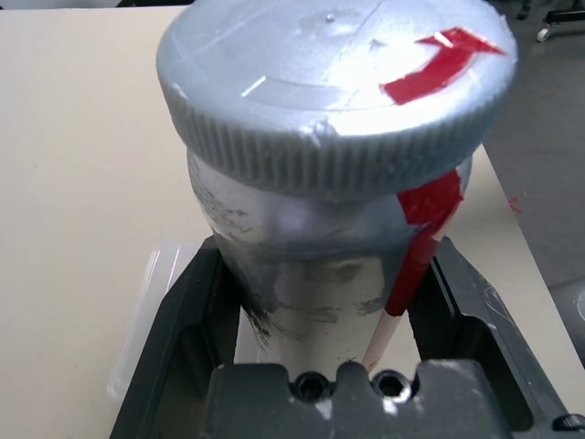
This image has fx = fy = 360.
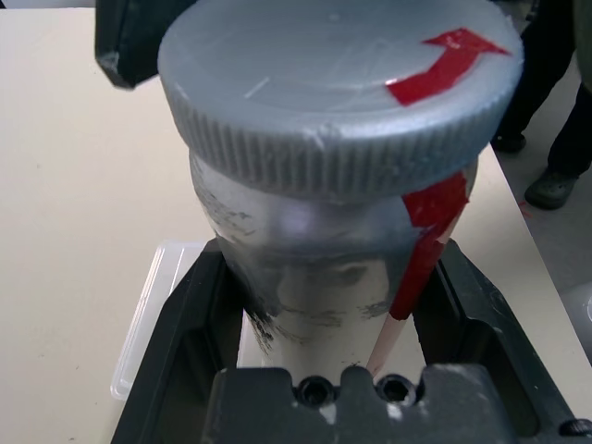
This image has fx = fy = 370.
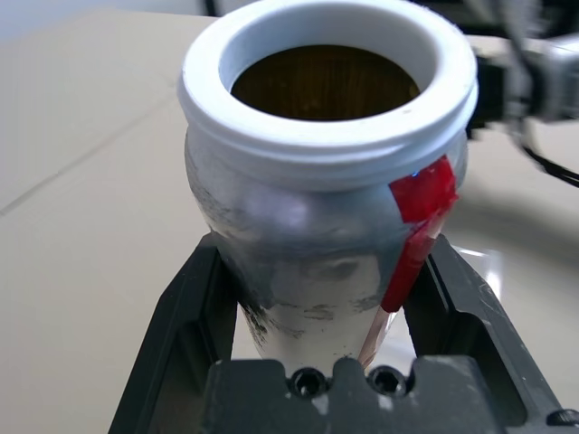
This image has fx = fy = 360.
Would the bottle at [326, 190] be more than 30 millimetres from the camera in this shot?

yes

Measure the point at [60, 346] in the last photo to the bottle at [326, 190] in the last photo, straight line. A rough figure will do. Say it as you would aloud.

two hundred fifty-five millimetres

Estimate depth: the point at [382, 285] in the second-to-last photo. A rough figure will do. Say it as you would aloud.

seventy-five millimetres

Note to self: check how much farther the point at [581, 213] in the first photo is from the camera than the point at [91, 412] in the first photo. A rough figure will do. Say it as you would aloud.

eight hundred ninety-two millimetres

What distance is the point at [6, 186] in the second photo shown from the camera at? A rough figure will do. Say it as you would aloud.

three hundred six millimetres

